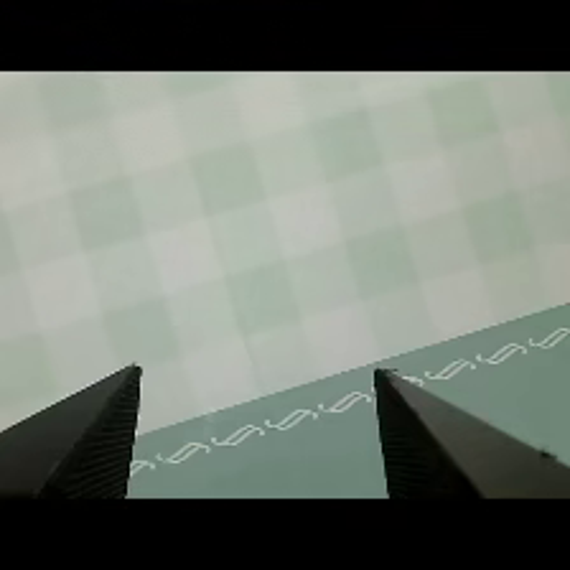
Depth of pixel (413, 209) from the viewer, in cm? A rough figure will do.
38
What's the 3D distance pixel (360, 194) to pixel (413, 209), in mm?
35
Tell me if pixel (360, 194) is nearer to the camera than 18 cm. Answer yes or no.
No
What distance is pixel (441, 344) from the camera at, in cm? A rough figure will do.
38
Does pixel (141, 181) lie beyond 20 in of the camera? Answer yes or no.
No
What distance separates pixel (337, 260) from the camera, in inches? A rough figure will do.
15
